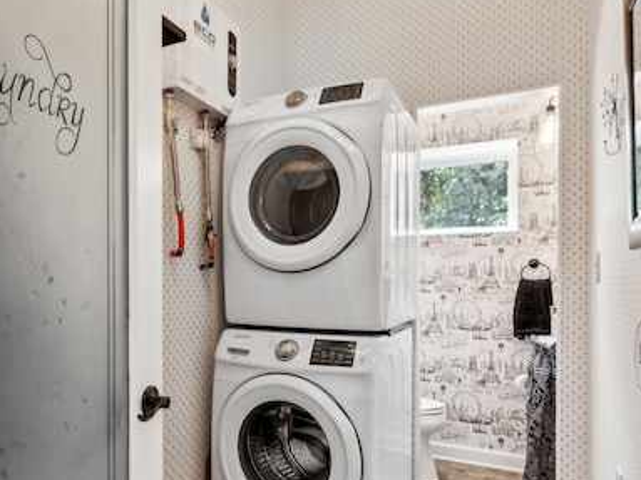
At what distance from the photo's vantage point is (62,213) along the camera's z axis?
81 centimetres

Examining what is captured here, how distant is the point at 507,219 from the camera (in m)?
3.39

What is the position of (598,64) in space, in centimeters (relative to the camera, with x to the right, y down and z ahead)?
(105, -67, 212)

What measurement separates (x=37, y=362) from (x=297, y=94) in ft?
4.98

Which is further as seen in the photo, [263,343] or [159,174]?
[263,343]

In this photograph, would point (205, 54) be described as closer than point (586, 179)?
Yes

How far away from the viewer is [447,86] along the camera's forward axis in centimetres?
260

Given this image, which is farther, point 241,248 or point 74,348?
point 241,248

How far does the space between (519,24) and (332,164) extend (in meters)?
1.30

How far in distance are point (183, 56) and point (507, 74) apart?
1544 millimetres

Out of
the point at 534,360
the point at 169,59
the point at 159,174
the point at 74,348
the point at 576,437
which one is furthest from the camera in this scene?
the point at 534,360

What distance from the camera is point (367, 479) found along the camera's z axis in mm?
1643

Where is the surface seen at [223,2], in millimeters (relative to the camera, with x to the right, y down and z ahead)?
(-470, -1101, 2339)

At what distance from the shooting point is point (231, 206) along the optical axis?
1982 millimetres

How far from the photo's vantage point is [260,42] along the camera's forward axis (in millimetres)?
2664

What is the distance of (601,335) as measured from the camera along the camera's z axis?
1.92 metres

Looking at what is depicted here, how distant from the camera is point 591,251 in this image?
224 centimetres

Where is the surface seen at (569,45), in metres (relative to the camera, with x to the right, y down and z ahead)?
(1.08, -0.85, 2.44)

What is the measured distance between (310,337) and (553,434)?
1.57m

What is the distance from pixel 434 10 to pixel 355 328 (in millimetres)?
1761

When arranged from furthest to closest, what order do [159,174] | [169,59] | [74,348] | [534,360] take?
1. [534,360]
2. [169,59]
3. [159,174]
4. [74,348]

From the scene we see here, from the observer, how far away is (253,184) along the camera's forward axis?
1973 mm

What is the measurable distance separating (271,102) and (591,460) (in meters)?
2.00
